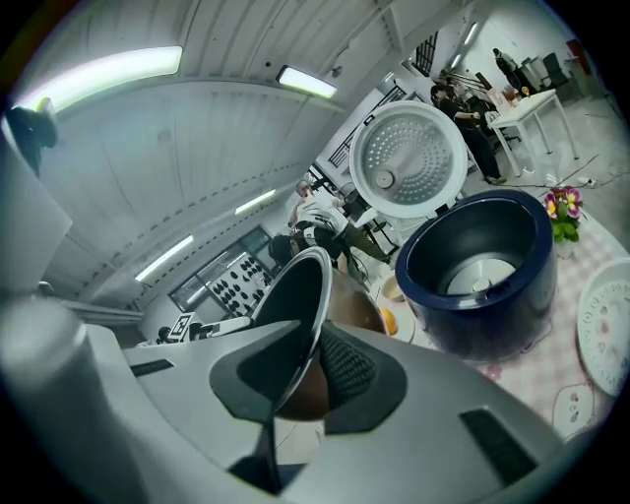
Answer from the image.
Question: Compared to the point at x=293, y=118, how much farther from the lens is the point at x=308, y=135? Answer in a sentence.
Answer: The depth gap between the point at x=293, y=118 and the farther point at x=308, y=135 is 0.8 m.

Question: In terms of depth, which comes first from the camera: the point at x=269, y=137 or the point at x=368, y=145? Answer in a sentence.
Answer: Of the point at x=269, y=137 and the point at x=368, y=145, the camera is closer to the point at x=368, y=145.

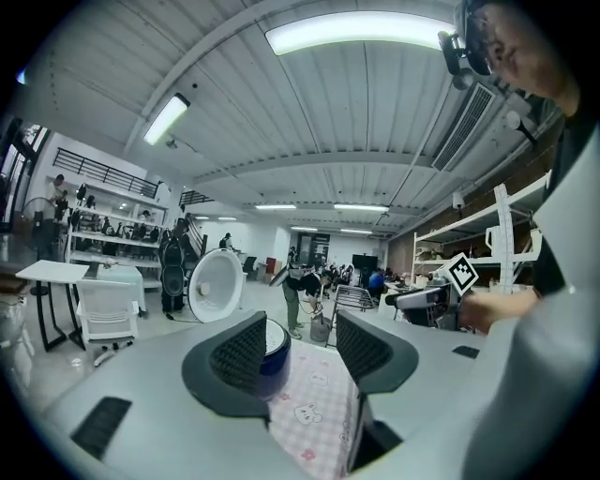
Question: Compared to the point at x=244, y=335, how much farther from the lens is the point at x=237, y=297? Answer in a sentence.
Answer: The depth gap between the point at x=244, y=335 and the farther point at x=237, y=297 is 0.5 m.

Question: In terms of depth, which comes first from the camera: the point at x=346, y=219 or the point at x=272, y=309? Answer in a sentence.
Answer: Of the point at x=346, y=219 and the point at x=272, y=309, the camera is closer to the point at x=272, y=309.

